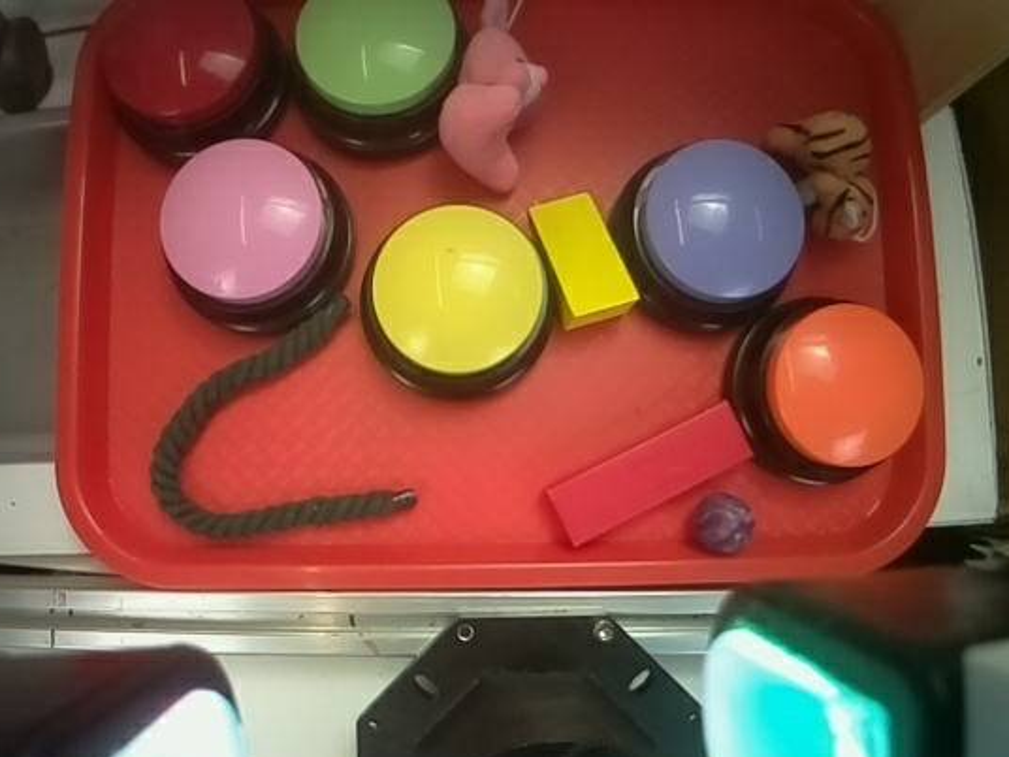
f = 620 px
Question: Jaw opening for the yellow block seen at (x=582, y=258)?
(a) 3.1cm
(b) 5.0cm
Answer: (a)

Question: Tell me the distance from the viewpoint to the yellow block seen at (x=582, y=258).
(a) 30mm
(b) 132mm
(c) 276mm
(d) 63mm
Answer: (c)

